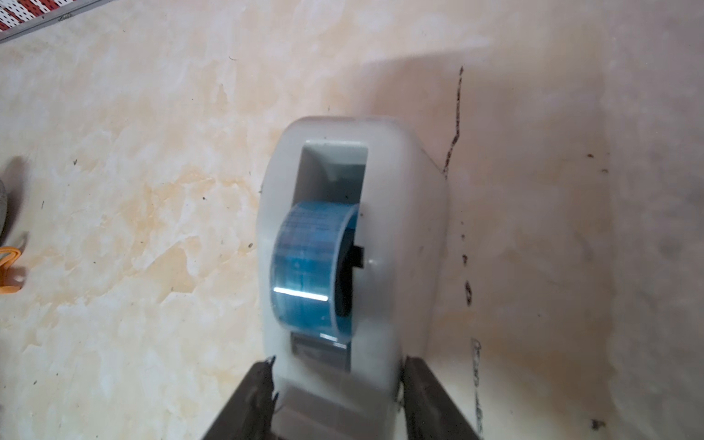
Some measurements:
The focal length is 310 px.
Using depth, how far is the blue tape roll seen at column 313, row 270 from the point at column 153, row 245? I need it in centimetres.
15.8 centimeters

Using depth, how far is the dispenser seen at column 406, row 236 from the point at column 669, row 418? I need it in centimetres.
9.5 centimeters

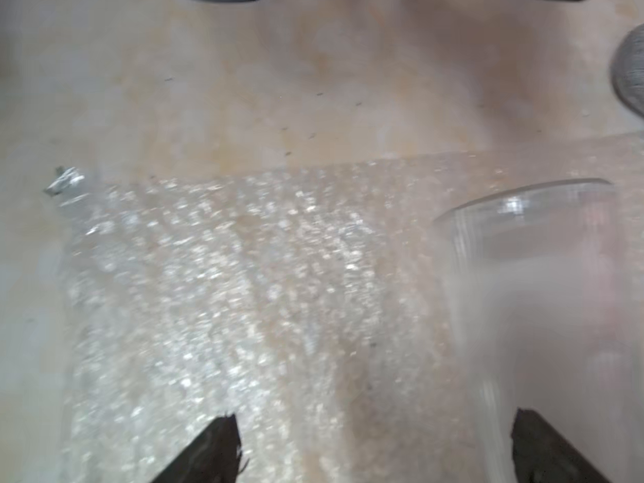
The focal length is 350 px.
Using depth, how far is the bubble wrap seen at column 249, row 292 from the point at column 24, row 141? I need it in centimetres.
14.3 centimeters

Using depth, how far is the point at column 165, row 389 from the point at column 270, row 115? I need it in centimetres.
15.3 centimeters

